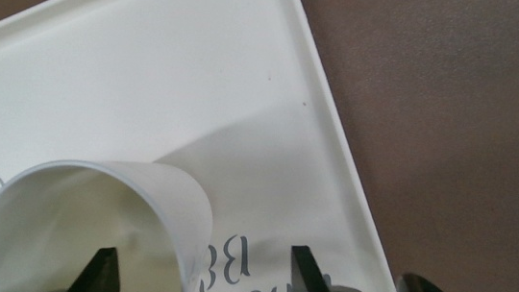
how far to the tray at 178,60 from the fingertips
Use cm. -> about 10.0 centimetres
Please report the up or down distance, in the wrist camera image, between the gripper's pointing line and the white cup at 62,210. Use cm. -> up 2.2 centimetres
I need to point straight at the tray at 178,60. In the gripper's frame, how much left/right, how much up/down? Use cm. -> left 1.5 centimetres / up 8.9 centimetres
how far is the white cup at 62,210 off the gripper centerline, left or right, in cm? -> left 6.1 centimetres
